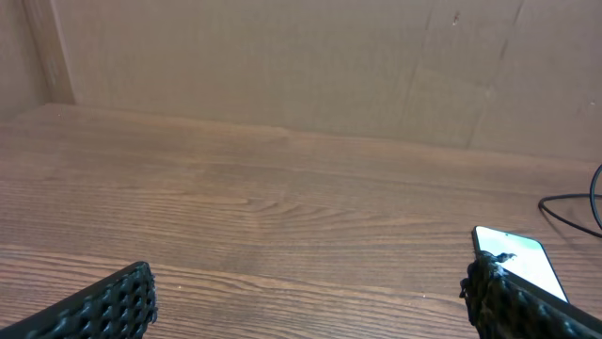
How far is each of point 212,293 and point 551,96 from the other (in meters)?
0.668

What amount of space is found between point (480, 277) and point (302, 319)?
207 mm

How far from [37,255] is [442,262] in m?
0.414

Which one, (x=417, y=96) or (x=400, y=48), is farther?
(x=417, y=96)

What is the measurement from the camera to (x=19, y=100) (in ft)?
1.880

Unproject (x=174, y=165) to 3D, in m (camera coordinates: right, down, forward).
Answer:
(-0.192, -0.007, 0.459)

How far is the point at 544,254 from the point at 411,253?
15.4 cm

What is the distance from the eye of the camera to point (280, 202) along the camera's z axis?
0.403 metres

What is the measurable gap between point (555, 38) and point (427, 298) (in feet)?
1.707

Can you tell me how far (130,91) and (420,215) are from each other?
58.1 centimetres

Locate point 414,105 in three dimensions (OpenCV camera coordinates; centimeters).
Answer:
(21.7, -12.4, 59.0)

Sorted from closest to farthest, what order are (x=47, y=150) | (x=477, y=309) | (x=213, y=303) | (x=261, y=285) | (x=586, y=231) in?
(x=477, y=309) < (x=213, y=303) < (x=261, y=285) < (x=586, y=231) < (x=47, y=150)

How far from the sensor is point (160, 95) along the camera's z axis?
0.607m

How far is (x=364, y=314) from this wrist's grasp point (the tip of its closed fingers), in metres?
0.208

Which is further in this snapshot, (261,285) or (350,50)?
(350,50)

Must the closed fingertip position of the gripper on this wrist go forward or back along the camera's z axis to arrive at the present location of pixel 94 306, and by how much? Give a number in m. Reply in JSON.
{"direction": "back", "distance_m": 0.031}

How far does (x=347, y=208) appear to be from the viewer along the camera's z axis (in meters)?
0.403

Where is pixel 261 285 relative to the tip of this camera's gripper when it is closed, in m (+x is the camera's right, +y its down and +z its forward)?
(-0.037, 0.075, 0.192)

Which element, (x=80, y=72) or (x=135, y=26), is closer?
(x=135, y=26)

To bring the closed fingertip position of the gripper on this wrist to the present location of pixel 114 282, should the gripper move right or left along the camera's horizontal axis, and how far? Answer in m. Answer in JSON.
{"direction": "left", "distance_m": 0.044}

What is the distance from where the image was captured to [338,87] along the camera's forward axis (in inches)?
22.84

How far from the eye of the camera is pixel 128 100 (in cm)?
61.6

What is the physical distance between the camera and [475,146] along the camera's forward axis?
0.617 metres

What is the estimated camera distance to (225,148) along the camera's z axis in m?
0.518

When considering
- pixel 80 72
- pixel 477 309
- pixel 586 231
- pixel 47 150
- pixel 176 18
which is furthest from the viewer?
pixel 80 72

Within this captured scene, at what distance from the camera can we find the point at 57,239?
31.3 cm

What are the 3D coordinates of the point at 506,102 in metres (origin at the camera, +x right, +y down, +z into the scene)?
(0.389, -0.129, 0.576)
